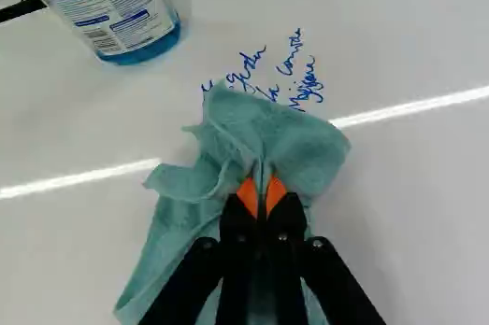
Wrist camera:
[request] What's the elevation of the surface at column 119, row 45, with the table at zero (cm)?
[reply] 3.4 cm
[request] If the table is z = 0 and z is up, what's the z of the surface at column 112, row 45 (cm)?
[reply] 3.5 cm
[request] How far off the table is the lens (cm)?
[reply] 21.5 cm
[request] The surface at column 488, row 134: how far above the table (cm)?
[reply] 0.0 cm
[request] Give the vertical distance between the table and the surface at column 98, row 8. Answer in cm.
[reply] 7.6 cm
